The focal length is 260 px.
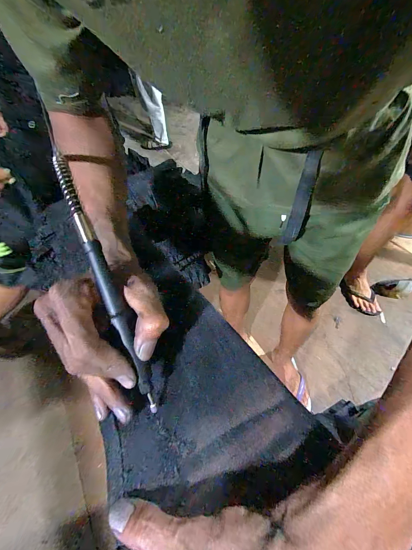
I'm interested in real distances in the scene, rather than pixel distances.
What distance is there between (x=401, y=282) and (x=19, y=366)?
185.1cm

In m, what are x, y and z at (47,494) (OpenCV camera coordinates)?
(-0.583, 0.806, 0.985)

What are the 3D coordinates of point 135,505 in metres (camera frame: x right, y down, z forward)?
(-0.049, 0.162, 0.189)

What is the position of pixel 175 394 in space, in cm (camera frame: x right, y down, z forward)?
(-2.7, 10.6, 23.5)

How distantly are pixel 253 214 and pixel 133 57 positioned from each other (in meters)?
0.32

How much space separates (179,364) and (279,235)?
1.165ft

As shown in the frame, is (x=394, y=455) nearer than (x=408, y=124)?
Yes

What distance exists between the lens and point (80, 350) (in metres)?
0.18

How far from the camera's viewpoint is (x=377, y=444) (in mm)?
147

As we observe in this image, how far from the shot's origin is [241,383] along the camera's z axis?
23.7 centimetres

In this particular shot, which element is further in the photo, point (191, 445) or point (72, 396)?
point (72, 396)

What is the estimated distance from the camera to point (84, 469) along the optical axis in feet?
3.29

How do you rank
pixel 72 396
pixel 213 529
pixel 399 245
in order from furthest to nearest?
1. pixel 399 245
2. pixel 72 396
3. pixel 213 529

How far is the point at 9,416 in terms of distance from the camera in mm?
1104

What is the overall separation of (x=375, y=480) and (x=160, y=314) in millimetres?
162

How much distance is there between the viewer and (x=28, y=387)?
119.9 centimetres

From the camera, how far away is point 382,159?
0.39m

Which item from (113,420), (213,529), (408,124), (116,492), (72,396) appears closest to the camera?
(213,529)

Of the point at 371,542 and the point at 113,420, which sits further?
the point at 113,420

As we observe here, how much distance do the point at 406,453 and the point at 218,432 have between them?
0.13m

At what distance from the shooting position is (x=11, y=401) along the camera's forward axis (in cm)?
112.7

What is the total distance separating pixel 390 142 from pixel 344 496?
1.402 ft

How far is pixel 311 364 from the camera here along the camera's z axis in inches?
46.74
